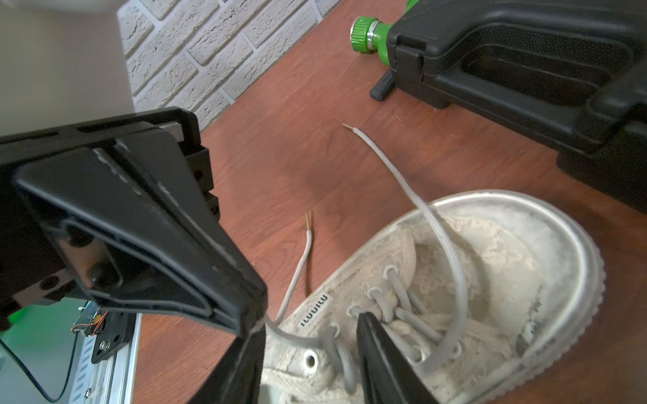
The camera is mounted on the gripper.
Which of point (61, 253) and point (338, 310) is at the front, depth-wise? -> point (61, 253)
What is the depth value of point (515, 46)? Answer in millimeters. Just the number. -> 156
Work out whether point (72, 360) or point (336, 308) is the more distant one. -> point (72, 360)
Which object, point (202, 21) or point (413, 232), has more distance to the camera? -> point (202, 21)
Measure the straight-line distance from point (202, 21) to point (338, 310). Answer in millimeters. Just the number. -> 535
